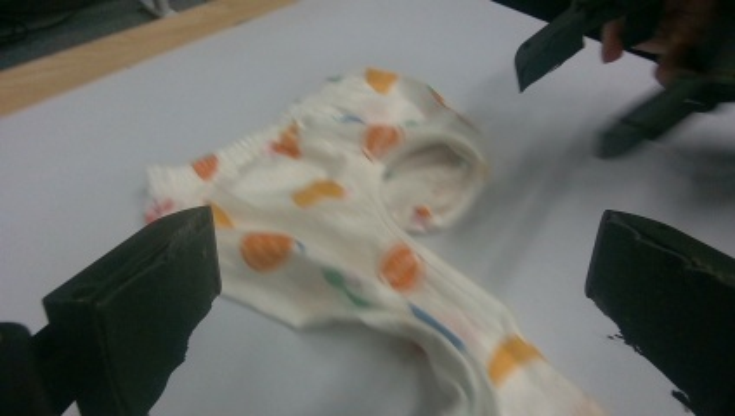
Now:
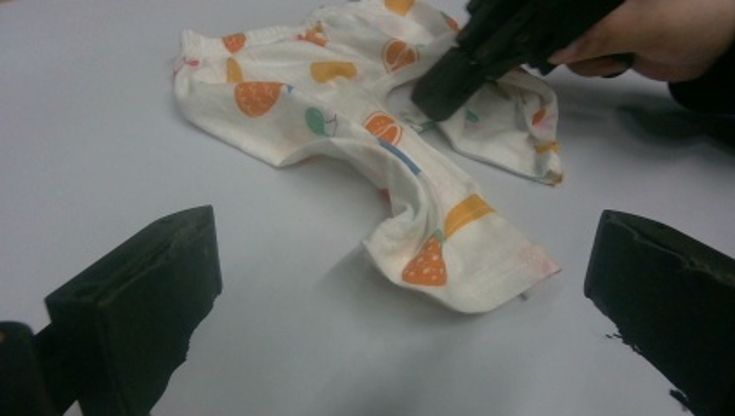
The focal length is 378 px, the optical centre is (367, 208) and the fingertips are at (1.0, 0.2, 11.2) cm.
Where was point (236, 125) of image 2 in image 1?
[246, 281]
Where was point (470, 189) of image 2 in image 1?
[505, 325]
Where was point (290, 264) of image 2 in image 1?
out of view
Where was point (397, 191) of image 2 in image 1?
[440, 361]
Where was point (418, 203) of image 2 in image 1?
[470, 388]
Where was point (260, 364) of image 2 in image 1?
out of view
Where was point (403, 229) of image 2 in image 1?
out of view
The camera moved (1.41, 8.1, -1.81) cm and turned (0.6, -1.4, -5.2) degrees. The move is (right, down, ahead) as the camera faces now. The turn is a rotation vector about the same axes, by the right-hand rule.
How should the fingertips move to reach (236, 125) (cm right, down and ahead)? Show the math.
Match in image 1: (246, 281)
Lens distortion: small
Corrected for the turn = (246, 281) rotated by (-0.6, 1.4, 5.2) degrees = (250, 274)
Shift in y = 274 - 125 = 149 px
Pixels from centre = 274 - 208 = 66 px
Depth = (focal length · move down - pixels from centre · move ahead) / shift = (378 · 8.1 - 66 · (-1.81)) / 149 = (3061.8 - (-119.46)) / 149 = 3181.26 / 149 = 21.4 cm
Right of the camera = (x - centre x) · depth / focal length = (236 - 367) · 21.4 / 378 = -7.4 cm
Down from the camera = (y - centre y) · depth / focal length = (125 - 208) · 21.4 / 378 = -4.7 cm
From the fingertips = (right, down, depth) - fingertips = (-7.4, -4.7, 21.4) - (1.0, 0.2, 11.2) = (-8.4, -4.9, 10.2) cm
Between the fingers? no
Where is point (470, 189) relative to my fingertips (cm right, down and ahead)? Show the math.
Match in image 1: (505, 325)
Lens distortion: small
Corrected for the turn = (505, 325) rotated by (-0.6, 1.4, 5.2) degrees = (505, 343)
Shift in y = 343 - 189 = 154 px
Pixels from centre = 343 - 208 = 135 px
Depth = (focal length · move down - pixels from centre · move ahead) / shift = (378 · 8.1 - 135 · (-1.81)) / 154 = (3061.8 - (-244.35)) / 154 = 3306.15 / 154 = 21.5 cm
Right of the camera = (x - centre x) · depth / focal length = (470 - 367) · 21.5 / 378 = 5.9 cm
Down from the camera = (y - centre y) · depth / focal length = (189 - 208) · 21.5 / 378 = -1.1 cm
From the fingertips = (right, down, depth) - fingertips = (5.9, -1.1, 21.5) - (1.0, 0.2, 11.2) = (4.9, -1.3, 10.3) cm
Between the fingers? no
